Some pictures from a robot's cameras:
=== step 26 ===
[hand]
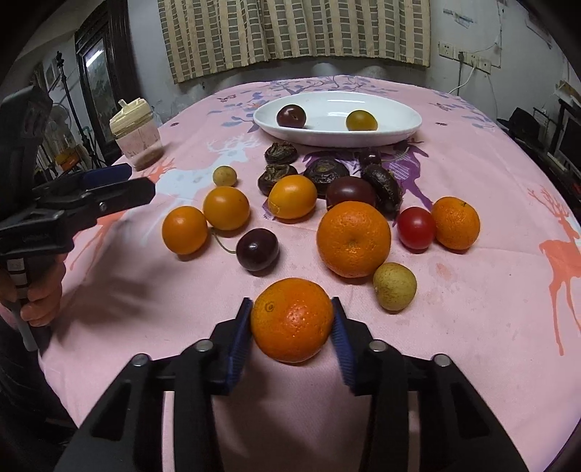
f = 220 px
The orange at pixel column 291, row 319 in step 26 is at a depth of 9.4 cm.
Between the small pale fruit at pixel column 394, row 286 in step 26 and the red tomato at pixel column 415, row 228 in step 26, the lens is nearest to the small pale fruit.
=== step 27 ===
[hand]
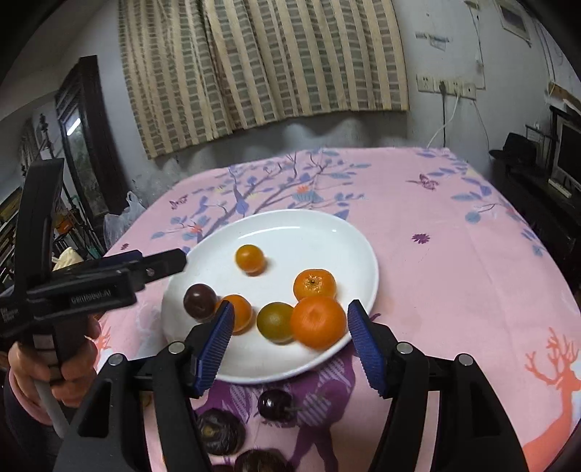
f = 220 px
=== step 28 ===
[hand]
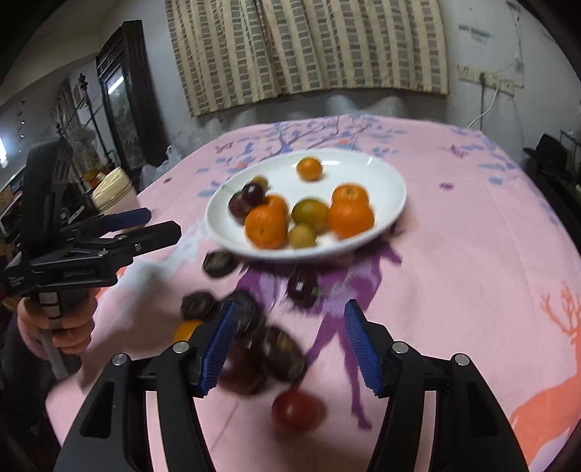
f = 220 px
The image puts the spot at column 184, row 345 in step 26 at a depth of 11.7 cm.
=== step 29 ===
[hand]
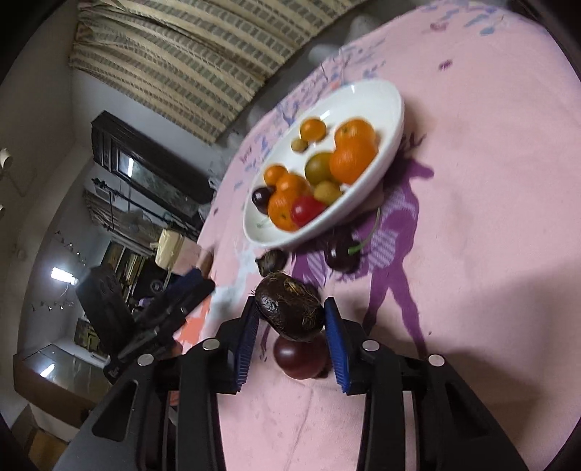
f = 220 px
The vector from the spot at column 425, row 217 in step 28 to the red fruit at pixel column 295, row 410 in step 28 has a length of 24.3 cm.
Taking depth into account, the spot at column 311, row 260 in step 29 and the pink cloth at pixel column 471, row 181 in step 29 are 15.5 cm apart.
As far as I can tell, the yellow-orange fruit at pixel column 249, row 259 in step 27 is 26.8 cm from the camera.
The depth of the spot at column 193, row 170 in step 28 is 50.7 cm.
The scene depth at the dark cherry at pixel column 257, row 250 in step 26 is 13.6 cm.
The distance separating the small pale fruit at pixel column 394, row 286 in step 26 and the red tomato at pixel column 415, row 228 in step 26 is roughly 5.2 cm.
